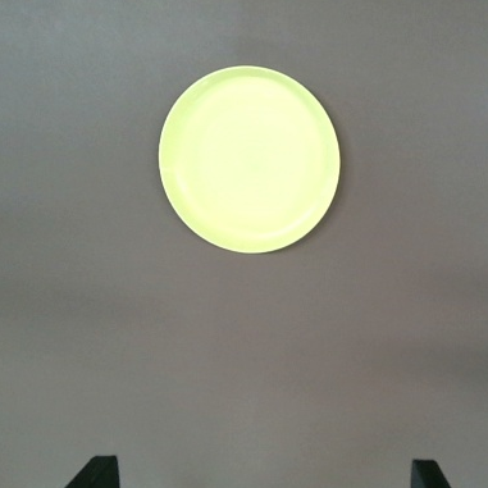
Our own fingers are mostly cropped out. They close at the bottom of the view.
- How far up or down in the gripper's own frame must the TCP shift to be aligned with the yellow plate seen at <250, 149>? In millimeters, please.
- up 165 mm
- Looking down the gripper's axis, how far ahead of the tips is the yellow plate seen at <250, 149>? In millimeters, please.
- 368 mm
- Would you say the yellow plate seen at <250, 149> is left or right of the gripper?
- left
